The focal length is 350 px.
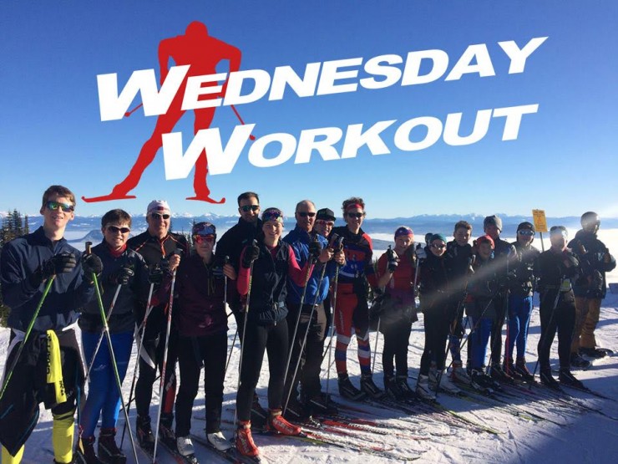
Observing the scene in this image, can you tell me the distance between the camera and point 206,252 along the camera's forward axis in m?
3.63

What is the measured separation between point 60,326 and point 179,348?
1049 mm

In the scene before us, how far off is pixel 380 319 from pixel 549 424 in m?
2.48

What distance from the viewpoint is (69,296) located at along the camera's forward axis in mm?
2965

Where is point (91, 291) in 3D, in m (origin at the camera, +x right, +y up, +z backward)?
(-1.87, -0.51, -2.98)

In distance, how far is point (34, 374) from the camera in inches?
109

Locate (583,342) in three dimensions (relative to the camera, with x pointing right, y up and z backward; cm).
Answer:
(593, -238, -748)

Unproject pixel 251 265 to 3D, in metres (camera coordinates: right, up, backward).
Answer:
(-0.60, -0.35, -3.62)

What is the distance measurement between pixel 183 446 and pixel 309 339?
1733mm

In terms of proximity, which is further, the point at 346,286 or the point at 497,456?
the point at 346,286

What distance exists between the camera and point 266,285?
146 inches

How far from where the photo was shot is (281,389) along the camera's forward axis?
13.0 ft

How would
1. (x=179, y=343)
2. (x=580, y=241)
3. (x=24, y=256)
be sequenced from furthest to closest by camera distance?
(x=580, y=241), (x=179, y=343), (x=24, y=256)

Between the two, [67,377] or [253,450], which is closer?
[67,377]

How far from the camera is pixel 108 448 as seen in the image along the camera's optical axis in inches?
135

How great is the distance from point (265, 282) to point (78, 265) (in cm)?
171

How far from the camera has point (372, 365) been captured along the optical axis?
650 cm

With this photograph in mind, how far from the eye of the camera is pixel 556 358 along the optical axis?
7289mm

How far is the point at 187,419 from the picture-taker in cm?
358

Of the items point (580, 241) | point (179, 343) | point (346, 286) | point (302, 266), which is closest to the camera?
point (179, 343)

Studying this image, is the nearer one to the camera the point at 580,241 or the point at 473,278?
the point at 473,278

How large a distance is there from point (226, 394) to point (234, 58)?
11.8 metres

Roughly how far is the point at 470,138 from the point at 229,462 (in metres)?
9.79
